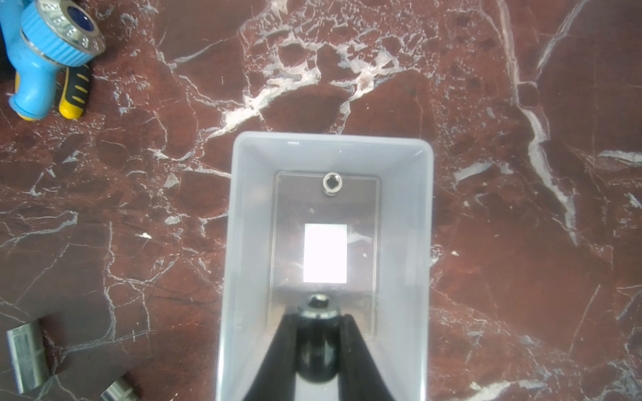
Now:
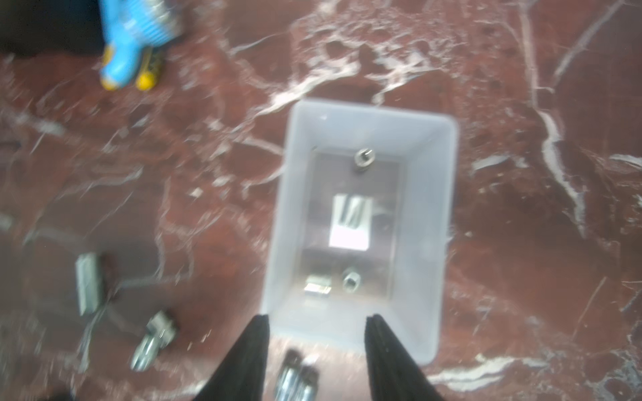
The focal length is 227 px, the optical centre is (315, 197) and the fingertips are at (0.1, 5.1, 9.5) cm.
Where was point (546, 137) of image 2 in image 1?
[532, 138]
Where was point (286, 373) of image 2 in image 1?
out of view
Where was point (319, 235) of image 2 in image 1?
[290, 271]
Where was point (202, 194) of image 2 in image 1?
[153, 235]
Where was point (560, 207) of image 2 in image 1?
[550, 214]
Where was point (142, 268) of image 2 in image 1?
[91, 328]
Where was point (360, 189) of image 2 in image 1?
[332, 214]
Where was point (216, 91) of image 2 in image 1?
[158, 114]
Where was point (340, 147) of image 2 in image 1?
[307, 170]
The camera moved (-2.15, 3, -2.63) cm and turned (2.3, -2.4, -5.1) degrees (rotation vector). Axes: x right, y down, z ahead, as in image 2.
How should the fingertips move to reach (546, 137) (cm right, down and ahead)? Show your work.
Same point in image 1: (532, 138)
Lens distortion: small
Corrected for the turn = (532, 138) rotated by (-2.3, 2.4, 5.1) degrees = (553, 166)
Parallax in y = 166 - 137 = 29 px
Pixels from centre = 166 - 197 = -31 px
Depth = (focal length * move down - pixels from centre * move ahead) / parallax = (227 * 3 - (-31) * (-2.63)) / 29 = (681 - 81.53) / 29 = 599.47 / 29 = 20.7 cm
Right of the camera: about 21.3 cm
Down from the camera: about -5.2 cm
Offset = (right, down, depth) - fingertips = (21.3, -5.2, 20.7) - (0.1, 5.1, 9.5) = (21.2, -10.3, 11.2) cm
Between the fingers? no
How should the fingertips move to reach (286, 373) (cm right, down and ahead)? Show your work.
Same point in image 1: out of view, so can't triangulate
Depth by eye: about 19.6 cm
Right of the camera: about -2.5 cm
Down from the camera: about 14.2 cm
Offset = (right, down, depth) - fingertips = (-2.5, 14.2, 19.6) - (0.1, 5.1, 9.5) = (-2.6, 9.1, 10.1) cm
Between the fingers? no
